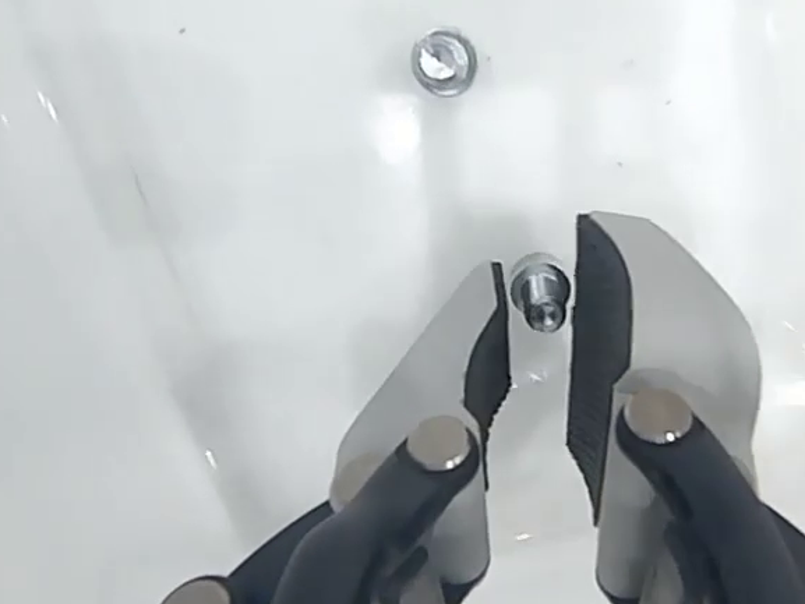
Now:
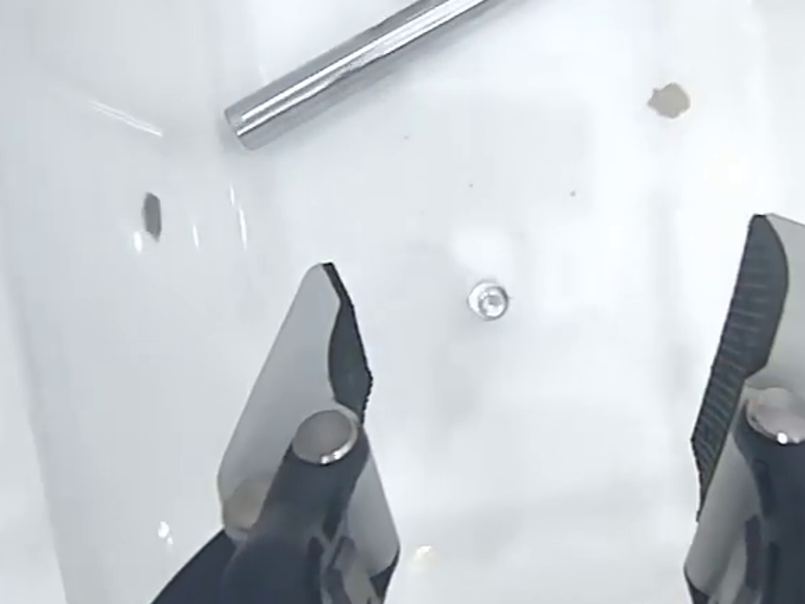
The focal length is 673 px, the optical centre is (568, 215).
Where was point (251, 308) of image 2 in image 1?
[66, 107]
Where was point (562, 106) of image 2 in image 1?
out of view
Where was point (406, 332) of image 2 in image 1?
[322, 125]
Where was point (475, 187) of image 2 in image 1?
out of view
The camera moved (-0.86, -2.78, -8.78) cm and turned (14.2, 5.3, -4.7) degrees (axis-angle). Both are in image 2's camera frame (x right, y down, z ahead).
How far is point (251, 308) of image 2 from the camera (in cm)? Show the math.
In image 1: (66, 107)
Lens distortion: too large to triangulate
Depth by eye ≈ 20.5 cm
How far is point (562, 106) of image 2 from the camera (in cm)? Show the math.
In image 1: out of view, so can't triangulate
Depth by eye ≈ 22.1 cm
